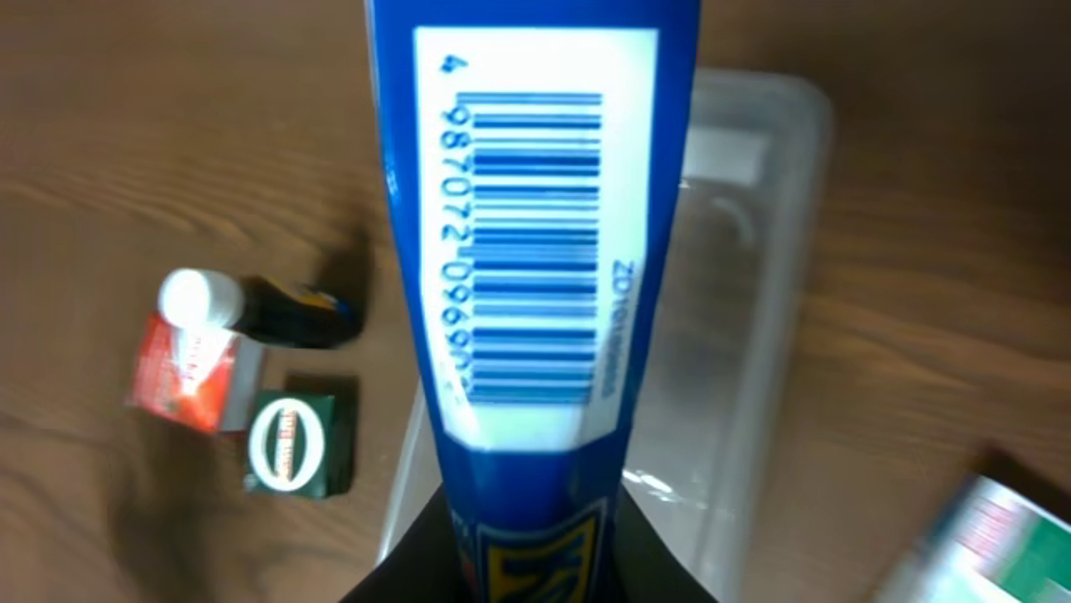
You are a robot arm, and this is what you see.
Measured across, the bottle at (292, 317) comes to 3.4 cm.
